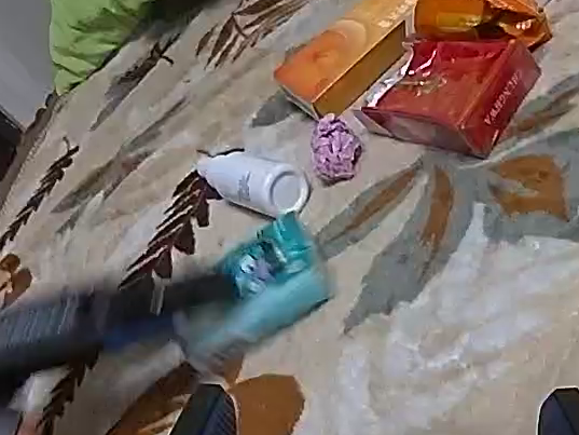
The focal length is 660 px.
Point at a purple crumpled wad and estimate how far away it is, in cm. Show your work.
Location: (335, 149)
Opposite edges: (335, 115), (339, 182)
Span in the image = sqrt((339 - 335)^2 + (182 - 115)^2) = 67 px
Real span: about 3.5 cm
Distance = focal length * real span / span in the image = 660 * 3.5 / 67 = 34.5 cm
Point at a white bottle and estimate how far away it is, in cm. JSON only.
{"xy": [250, 178], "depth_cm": 35.0}
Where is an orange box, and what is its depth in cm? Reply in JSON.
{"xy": [344, 62], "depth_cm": 38.3}
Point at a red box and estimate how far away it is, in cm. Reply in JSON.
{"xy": [457, 94], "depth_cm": 30.3}
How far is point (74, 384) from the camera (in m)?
0.365
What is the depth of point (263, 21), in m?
0.566
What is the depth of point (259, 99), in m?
0.463
